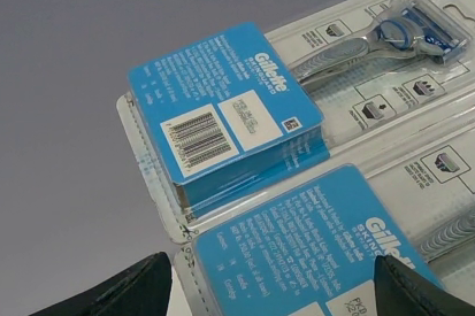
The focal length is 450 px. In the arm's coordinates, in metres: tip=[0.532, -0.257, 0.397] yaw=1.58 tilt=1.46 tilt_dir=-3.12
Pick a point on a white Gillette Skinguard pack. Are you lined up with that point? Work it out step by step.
White Gillette Skinguard pack: at (238, 110)
Where the gripper would land if lowered straight down: (277, 274)
Gap right in the image: about -0.019 m
Gap up in the image: about 0.077 m
Image right, in the arm's axes = (cos(yaw), sin(yaw)) = (cos(1.58), sin(1.58)) = (-0.009, 1.000)
Image up, in the arm's axes = (-sin(yaw), cos(yaw)) = (-1.000, -0.009)
Move = gap right * image right + gap up * image up = -0.019 * (-0.009, 1.000) + 0.077 * (-1.000, -0.009) = (-0.077, -0.020) m
New position = tip + move = (0.532, -0.257) + (-0.077, -0.020) = (0.455, -0.277) m
Length of the move = sqrt((-0.077)^2 + (-0.020)^2) = 0.080 m
Lined up (within 0.02 m)? 0.080 >= 0.02, so no
